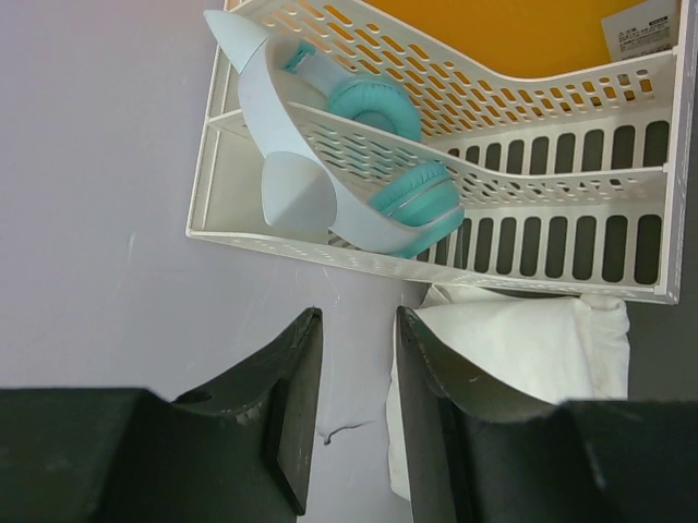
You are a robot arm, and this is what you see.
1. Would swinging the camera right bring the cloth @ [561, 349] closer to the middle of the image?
yes
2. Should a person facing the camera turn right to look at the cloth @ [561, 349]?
no
